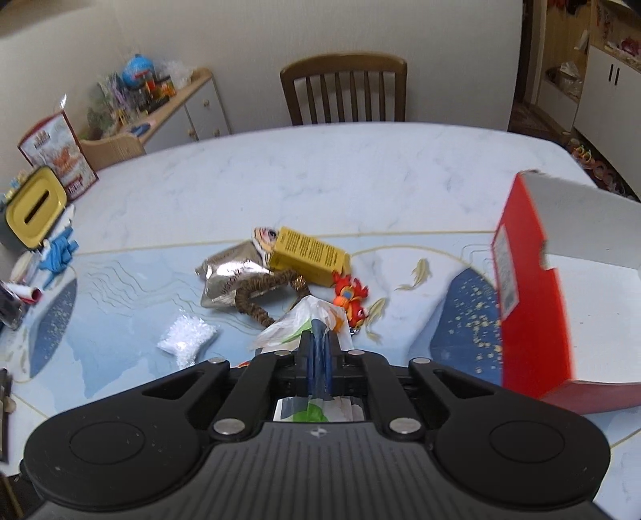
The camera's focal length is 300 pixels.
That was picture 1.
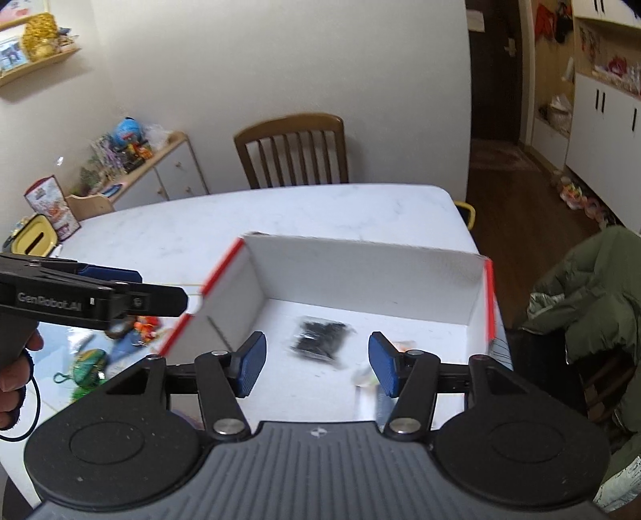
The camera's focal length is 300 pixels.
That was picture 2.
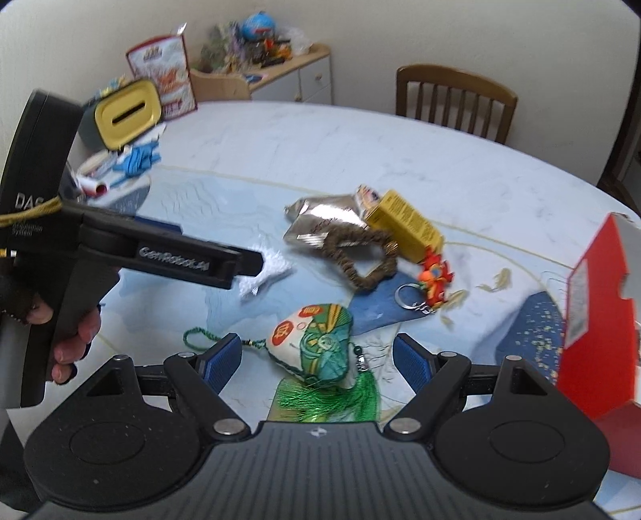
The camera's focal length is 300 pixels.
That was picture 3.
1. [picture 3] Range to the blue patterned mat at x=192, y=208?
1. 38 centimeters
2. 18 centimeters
1. 38 centimeters
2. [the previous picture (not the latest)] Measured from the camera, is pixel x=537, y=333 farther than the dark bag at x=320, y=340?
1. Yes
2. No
1. Yes
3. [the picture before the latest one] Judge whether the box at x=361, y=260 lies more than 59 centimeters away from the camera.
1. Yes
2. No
2. No
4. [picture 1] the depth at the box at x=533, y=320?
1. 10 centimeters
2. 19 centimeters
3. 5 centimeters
2. 19 centimeters
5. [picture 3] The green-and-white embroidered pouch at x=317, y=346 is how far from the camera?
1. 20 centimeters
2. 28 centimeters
1. 20 centimeters
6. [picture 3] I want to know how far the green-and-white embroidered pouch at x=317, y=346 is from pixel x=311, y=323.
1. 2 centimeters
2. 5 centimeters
1. 2 centimeters
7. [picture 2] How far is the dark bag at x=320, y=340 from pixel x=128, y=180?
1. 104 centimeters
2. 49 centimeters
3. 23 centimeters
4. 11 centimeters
1. 104 centimeters
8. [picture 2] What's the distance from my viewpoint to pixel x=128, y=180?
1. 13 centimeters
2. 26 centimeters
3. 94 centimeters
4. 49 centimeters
3. 94 centimeters
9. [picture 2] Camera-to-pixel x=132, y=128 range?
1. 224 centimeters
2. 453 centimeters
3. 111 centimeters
3. 111 centimeters
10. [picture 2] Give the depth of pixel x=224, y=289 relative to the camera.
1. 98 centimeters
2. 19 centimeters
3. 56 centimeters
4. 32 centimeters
4. 32 centimeters
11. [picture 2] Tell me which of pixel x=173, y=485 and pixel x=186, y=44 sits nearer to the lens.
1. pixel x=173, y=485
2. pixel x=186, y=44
1. pixel x=173, y=485
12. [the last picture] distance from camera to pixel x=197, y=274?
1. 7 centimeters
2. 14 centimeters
2. 14 centimeters
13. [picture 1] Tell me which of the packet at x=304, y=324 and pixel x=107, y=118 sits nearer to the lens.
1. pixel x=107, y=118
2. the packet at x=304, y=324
2. the packet at x=304, y=324
